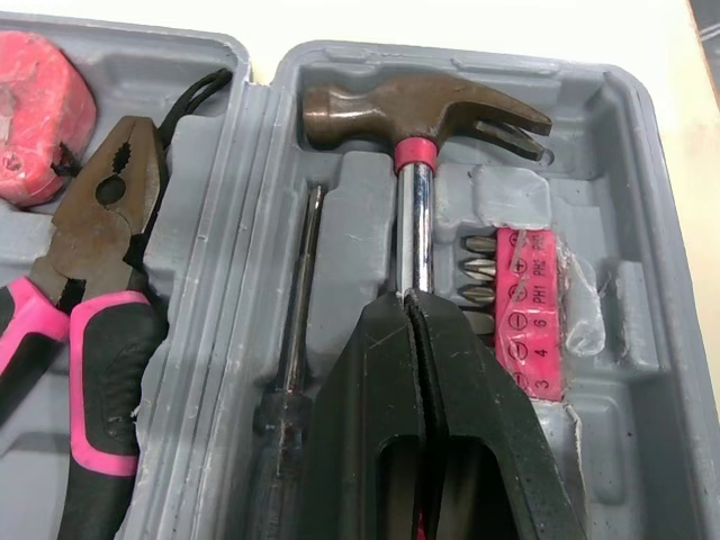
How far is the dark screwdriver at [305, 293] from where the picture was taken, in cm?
I'd say 11.8 cm.
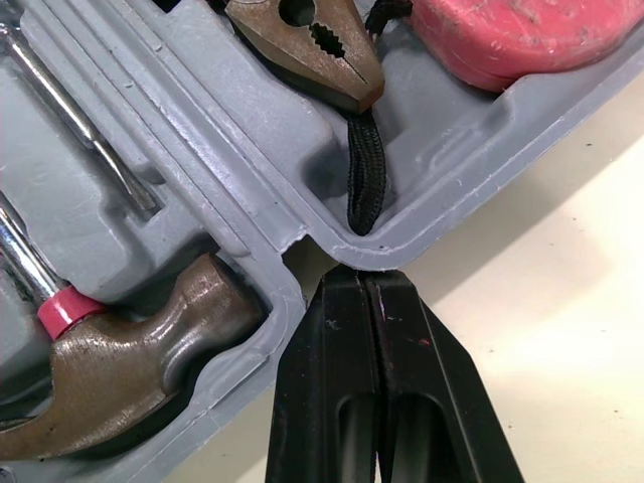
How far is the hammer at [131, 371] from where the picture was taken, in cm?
I'd say 8.9 cm.
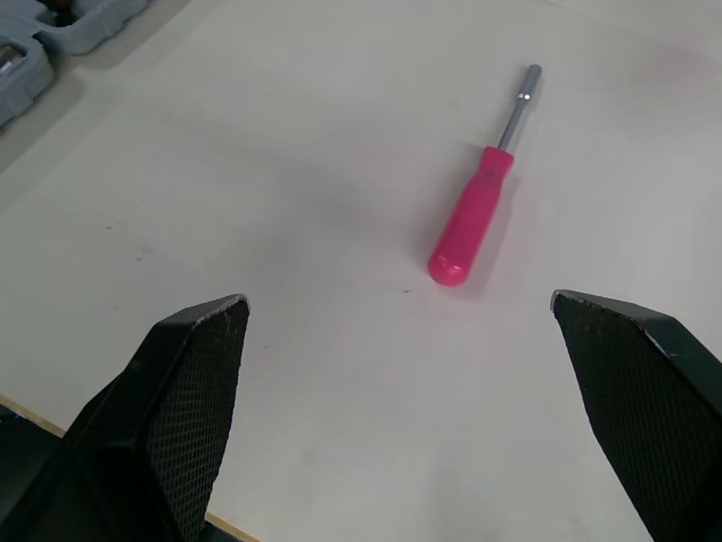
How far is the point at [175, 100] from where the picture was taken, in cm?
I'd say 26.0 cm.
